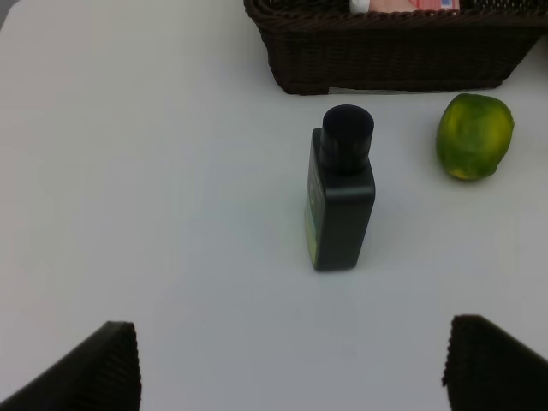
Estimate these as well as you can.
> For alignment with the dark brown basket @ x=324, y=47, how should the TCP move sideways and vertically in the tool frame? (Unit: centimetres) No need to be exact. Count right and down as positive.
(4, -2)
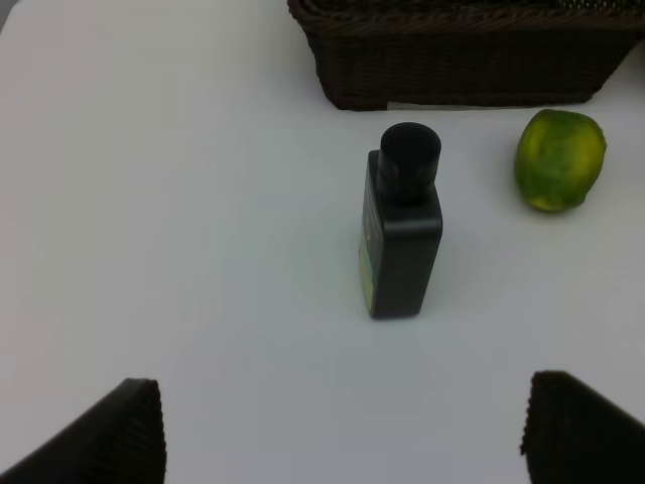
> For alignment with the dark brown basket @ x=458, y=52, how should the TCP move sideways and vertically in the tool frame? (Unit: centimetres) No need to be exact. Count right and down as positive.
(10, -3)
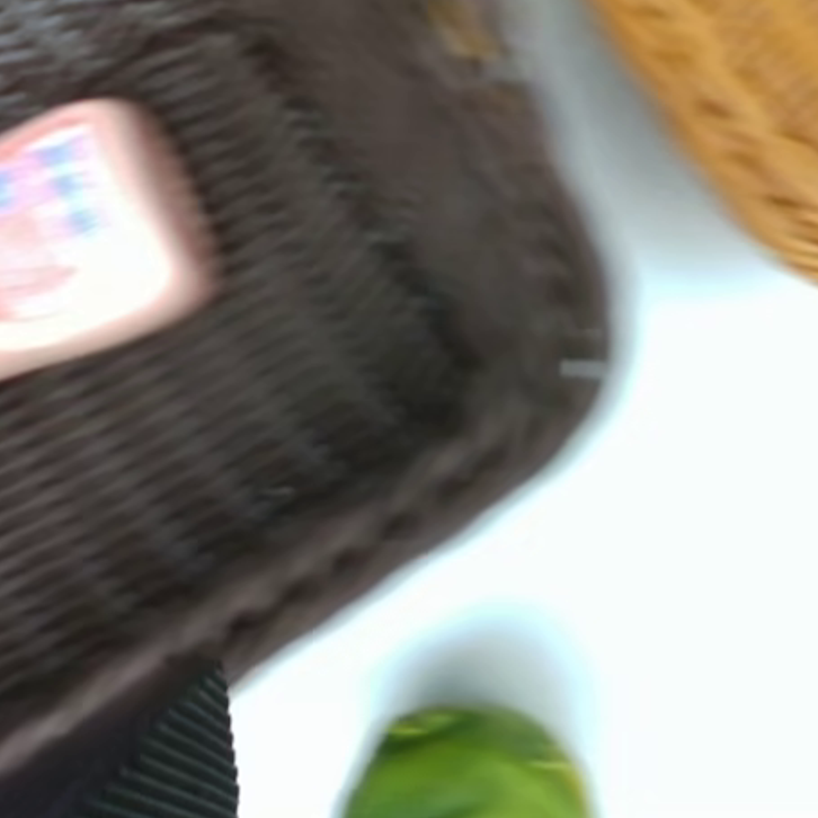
> For alignment with the green fruit @ x=457, y=775, how should the TCP move sideways and vertically in the tool frame? (Unit: centimetres) No need to be exact. Positive means right and down.
(-2, 8)
